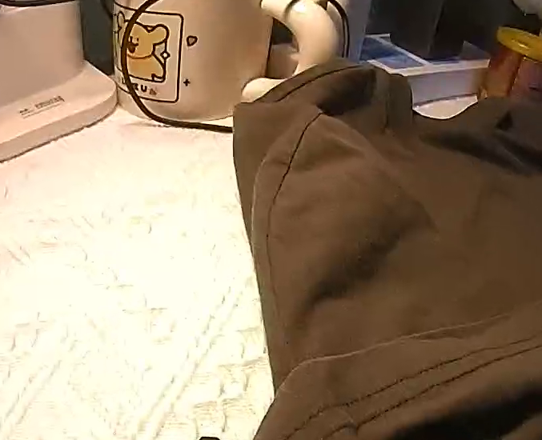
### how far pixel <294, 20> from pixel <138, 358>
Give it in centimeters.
roughly 18 cm

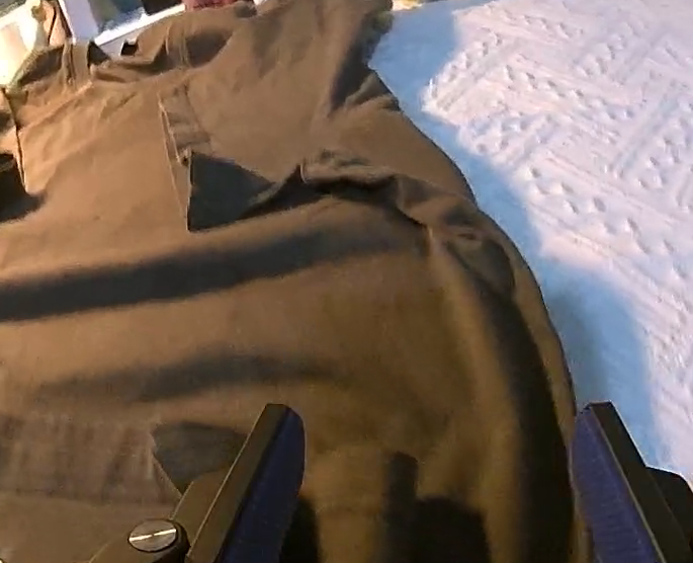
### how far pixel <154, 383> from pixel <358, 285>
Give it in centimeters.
roughly 8 cm

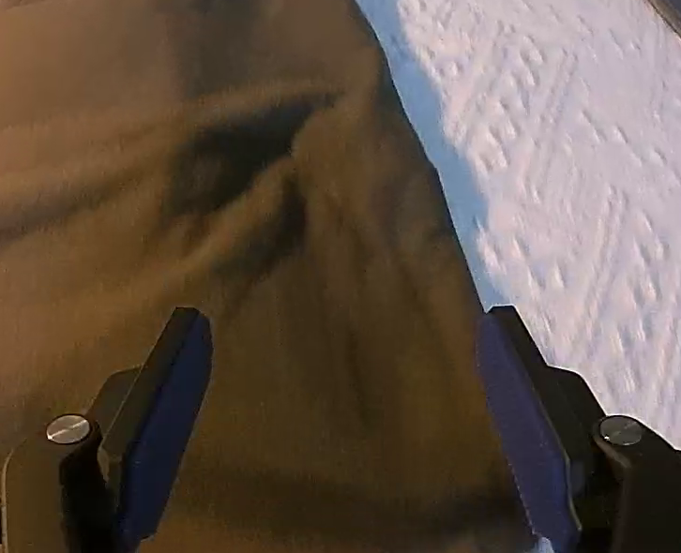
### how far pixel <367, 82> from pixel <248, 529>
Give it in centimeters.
roughly 17 cm

